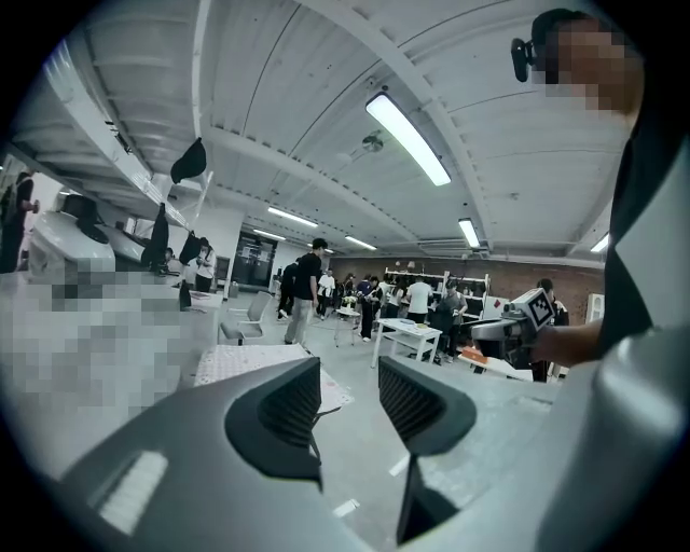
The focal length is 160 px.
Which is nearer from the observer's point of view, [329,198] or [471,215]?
[471,215]

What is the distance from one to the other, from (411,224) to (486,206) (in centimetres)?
171.2

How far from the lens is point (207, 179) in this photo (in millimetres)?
1060

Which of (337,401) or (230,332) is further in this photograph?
(230,332)

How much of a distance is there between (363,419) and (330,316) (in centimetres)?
398.3

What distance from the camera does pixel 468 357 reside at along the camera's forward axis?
119.8cm

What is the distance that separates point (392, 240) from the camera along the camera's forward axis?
4679mm

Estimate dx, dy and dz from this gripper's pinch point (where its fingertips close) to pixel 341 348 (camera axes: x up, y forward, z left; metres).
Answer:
(-1.273, 2.766, 0.126)

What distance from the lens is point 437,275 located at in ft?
13.166

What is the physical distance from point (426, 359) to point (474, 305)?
1.746 meters

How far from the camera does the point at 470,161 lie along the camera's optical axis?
130.3 cm

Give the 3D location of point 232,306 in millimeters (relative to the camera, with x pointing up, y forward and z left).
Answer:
(-771, 3735, 3035)

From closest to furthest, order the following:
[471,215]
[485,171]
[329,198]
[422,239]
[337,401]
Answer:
[337,401] → [485,171] → [471,215] → [329,198] → [422,239]

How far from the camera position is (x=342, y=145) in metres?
1.716

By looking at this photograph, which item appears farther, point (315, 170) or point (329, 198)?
point (329, 198)

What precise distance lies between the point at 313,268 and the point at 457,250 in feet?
11.716

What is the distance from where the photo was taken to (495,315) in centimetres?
273.2

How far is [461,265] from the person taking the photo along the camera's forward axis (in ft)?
12.088

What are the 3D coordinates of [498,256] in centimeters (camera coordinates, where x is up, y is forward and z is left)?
(51.2, 303.6, -359.0)

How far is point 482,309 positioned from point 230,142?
5.333 meters

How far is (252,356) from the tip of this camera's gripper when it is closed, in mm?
1095

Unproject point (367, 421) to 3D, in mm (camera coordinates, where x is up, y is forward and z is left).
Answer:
(-1354, 1233, -183)

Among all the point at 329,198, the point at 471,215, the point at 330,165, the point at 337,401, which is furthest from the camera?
the point at 329,198

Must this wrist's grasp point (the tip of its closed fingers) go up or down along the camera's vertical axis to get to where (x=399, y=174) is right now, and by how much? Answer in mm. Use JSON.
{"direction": "up", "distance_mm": 1550}

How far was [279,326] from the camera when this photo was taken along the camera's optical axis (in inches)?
132.57

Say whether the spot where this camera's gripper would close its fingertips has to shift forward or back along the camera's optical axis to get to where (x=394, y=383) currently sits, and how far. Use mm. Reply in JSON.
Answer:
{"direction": "back", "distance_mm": 29}

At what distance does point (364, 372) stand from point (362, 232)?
12.411 ft
